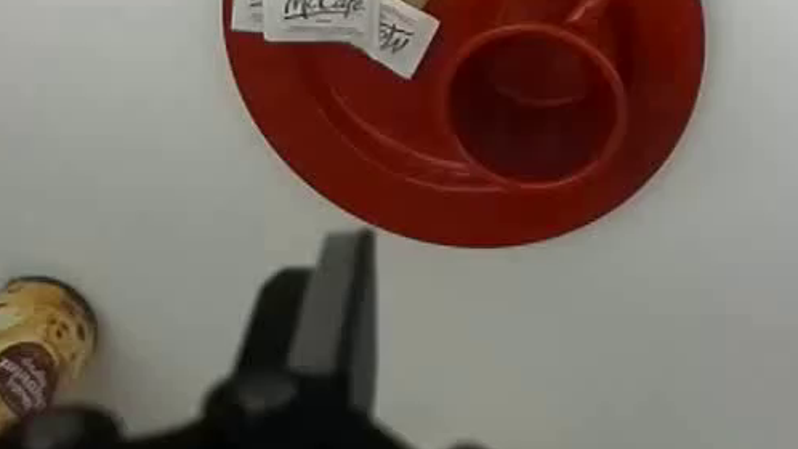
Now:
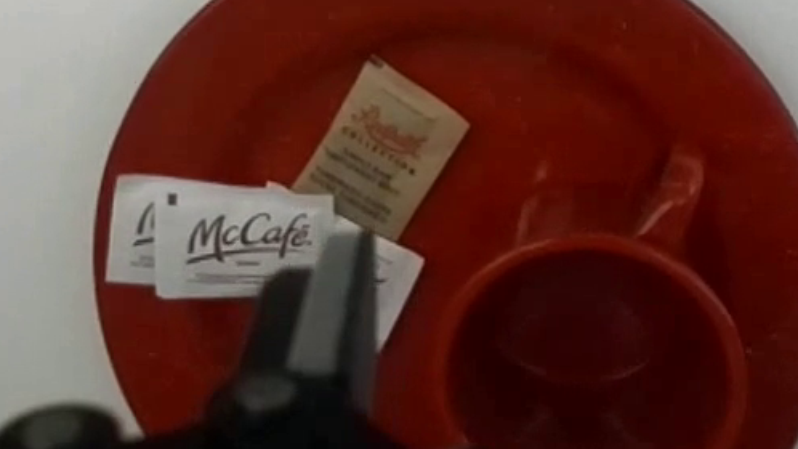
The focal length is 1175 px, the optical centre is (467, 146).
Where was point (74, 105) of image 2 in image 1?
out of view
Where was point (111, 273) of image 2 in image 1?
[234, 24]
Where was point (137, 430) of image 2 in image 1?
[251, 123]
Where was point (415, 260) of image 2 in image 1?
[434, 22]
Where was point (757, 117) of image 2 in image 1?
out of view
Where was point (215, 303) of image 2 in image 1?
[303, 45]
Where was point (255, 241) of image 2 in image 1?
[328, 6]
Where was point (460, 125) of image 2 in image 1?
out of view
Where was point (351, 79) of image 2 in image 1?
out of view
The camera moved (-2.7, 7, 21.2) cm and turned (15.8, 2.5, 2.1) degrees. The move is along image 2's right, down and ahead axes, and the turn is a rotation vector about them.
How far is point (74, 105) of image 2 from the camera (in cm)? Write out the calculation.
Same point in image 1: out of view, so can't triangulate
Depth by eye ≈ 43.6 cm
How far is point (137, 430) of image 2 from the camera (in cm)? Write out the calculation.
Same point in image 1: (251, 123)
Lens distortion: small
Without the rotation = (251, 123) rotated by (-15.8, -2.5, -2.1) degrees = (194, 465)
Shift in x = 194 - 137 = 57 px
Pixels from centre = 194 - 467 = -273 px
Depth = (focal length × move right - pixels from centre × move ahead) / shift = (1175 × (-2.7) - (-273) × 21.2) / 57 = (-3172.5 - (-5787.6)) / 57 = 2615.1 / 57 = 45.9 cm
